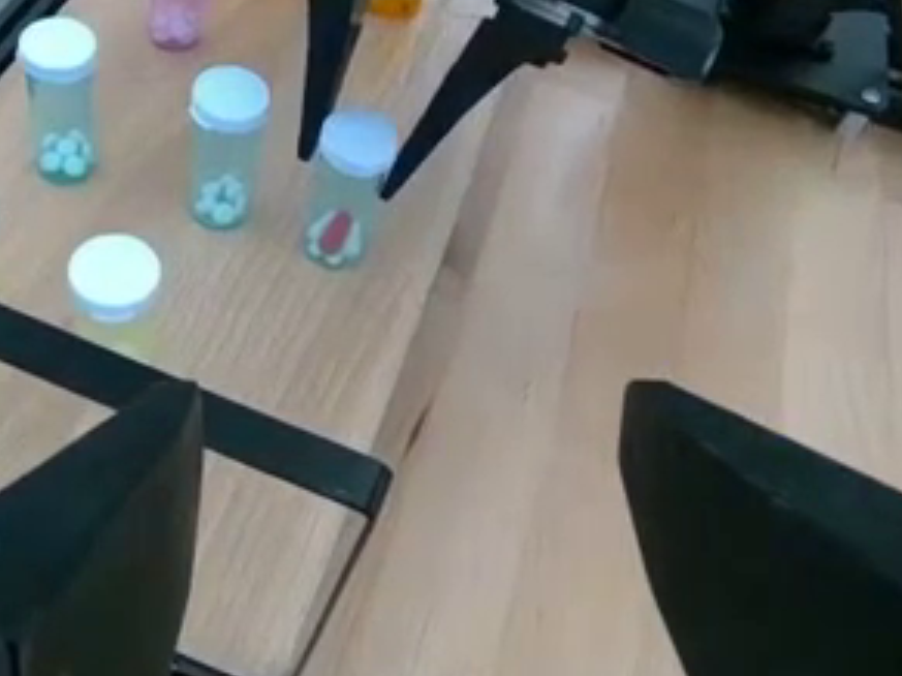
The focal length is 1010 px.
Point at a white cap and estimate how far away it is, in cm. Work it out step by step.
Position in the image: (113, 268)
Edge pixels: (69, 277), (159, 277)
Apparent span = 159 − 69 = 90 px
Physical span ≈ 2.5 cm
Depth = focal length × physical span ÷ apparent span = 1010 × 2.5 ÷ 90 = 28.1 cm
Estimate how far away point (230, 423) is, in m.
0.185
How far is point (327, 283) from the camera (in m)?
0.379
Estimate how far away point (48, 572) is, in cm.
6.6
